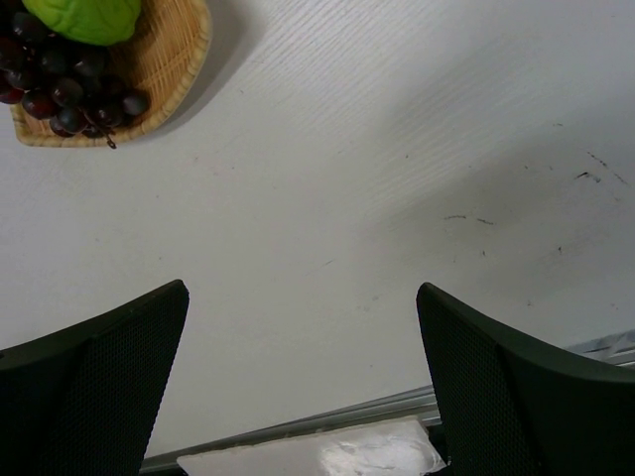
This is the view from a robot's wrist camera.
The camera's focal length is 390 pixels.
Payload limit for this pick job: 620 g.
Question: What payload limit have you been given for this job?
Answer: 620 g

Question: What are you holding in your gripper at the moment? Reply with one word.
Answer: Nothing

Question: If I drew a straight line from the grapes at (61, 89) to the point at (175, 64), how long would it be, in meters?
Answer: 0.080 m

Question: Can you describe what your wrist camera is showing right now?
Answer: I'm looking down at a mostly empty white tabletop with a few dark scuff marks. A woven basket holding dark grapes and something bright green is in the upper left corner. My two dark gripper fingers reach in from the bottom, and something white and shiny lies past the table's edge between them.

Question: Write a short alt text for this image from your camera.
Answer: A robot gripper over a scuffed white table with a woven basket of produce in the corner.

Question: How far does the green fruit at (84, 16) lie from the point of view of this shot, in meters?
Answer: 0.246 m

